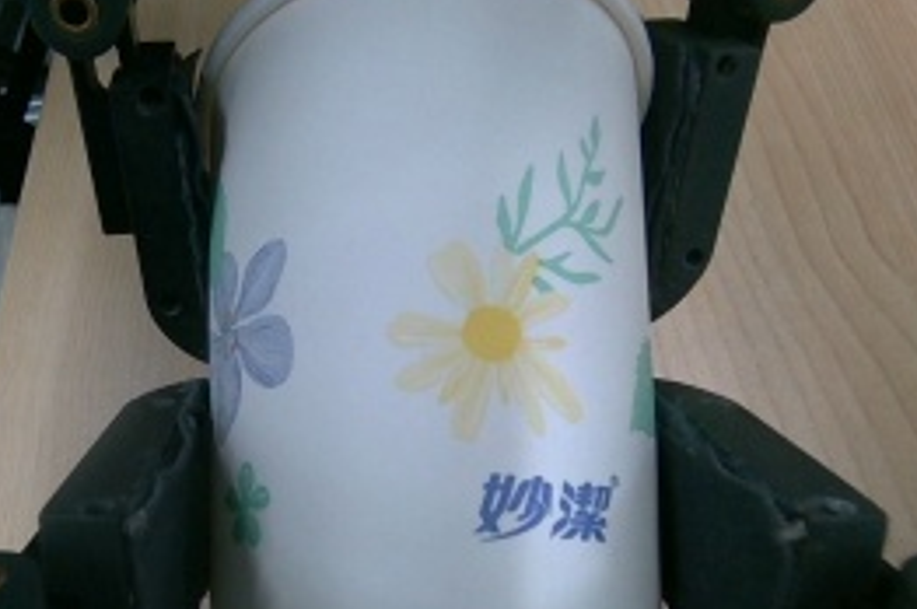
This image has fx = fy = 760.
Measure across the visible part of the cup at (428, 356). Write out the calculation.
Physical span ≈ 4.6 cm
Edge pixels: (211, 359), (649, 353)
Apparent span = √((649 - 211)² + (359 - 353)²) = 438 px
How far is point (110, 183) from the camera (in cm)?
8.8
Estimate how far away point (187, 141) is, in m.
0.085
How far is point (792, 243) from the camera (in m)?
0.210
